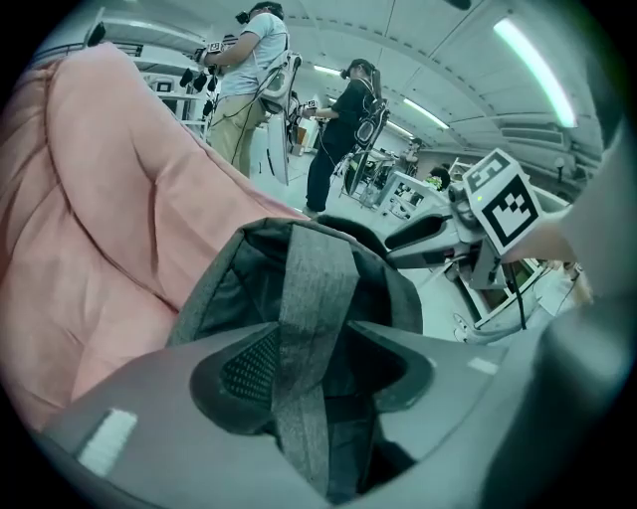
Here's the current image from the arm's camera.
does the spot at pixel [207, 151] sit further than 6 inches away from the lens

Yes

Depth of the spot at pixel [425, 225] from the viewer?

7.5 inches

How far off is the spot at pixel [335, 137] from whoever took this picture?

40.8 inches

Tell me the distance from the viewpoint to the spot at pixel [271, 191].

76.1 inches

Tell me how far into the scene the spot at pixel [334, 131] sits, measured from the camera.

39.8 inches

